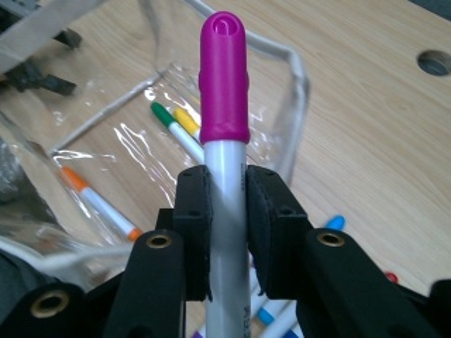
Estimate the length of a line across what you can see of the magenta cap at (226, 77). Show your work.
Physical span ~ 1.8 cm
Edge pixels: (199, 78), (247, 77)
Span in the image = sqrt((247 - 199)**2 + (78 - 77)**2) = 48 px
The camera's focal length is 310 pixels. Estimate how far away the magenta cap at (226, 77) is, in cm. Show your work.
Depth = focal length * physical span / span in the image = 310 * 1.8 / 48 = 11.6 cm
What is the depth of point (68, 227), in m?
0.349
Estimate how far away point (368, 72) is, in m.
0.420
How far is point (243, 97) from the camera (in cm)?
11.3
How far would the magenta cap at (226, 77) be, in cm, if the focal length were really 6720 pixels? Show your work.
Depth = focal length * physical span / span in the image = 6720 * 1.8 / 48 = 252.0 cm
